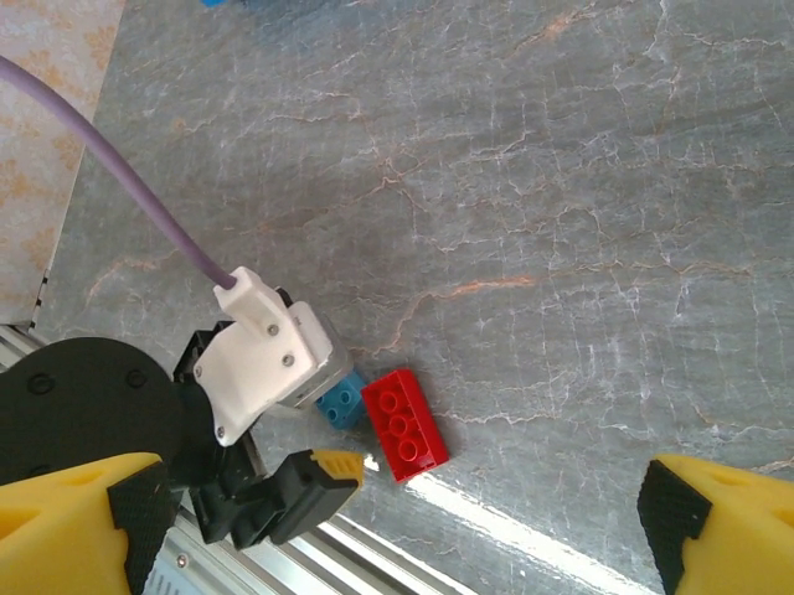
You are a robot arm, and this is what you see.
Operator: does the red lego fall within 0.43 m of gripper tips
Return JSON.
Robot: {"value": true}
